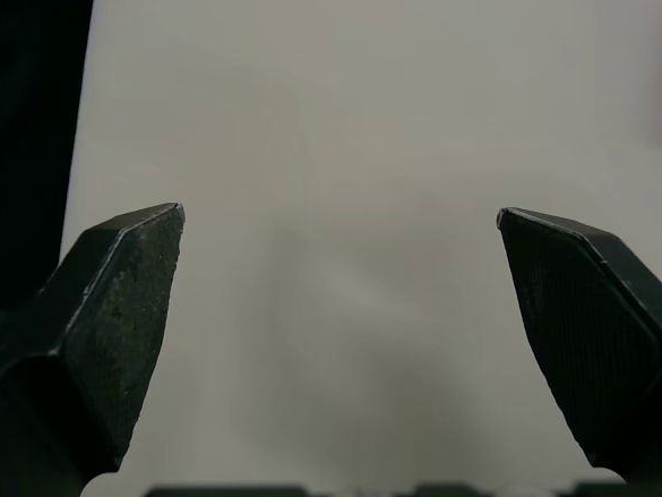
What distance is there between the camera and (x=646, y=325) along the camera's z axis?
0.058 metres

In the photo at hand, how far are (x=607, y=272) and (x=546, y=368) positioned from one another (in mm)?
24

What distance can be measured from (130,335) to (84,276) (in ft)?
0.042

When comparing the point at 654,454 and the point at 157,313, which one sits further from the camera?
the point at 157,313

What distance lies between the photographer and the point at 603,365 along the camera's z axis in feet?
0.213

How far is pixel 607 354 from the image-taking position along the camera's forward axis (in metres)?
0.064

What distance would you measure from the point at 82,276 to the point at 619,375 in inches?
3.06

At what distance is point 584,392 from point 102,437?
7.3cm

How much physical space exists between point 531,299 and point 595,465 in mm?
30

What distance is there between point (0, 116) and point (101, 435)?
14.46 inches

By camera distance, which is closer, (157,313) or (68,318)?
(68,318)

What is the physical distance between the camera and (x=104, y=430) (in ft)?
0.204

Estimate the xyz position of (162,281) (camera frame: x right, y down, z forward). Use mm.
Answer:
(-33, 6, 85)

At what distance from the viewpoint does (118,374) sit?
66 millimetres

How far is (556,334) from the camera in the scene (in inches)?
3.00

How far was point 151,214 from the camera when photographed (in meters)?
0.083

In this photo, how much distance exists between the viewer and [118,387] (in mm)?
66

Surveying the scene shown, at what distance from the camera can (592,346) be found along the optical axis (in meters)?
0.067

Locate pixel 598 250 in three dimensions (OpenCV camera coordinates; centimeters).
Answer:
(4.2, 0.0, 6.8)

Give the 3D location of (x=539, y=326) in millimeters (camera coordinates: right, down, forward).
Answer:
(39, 15, 82)
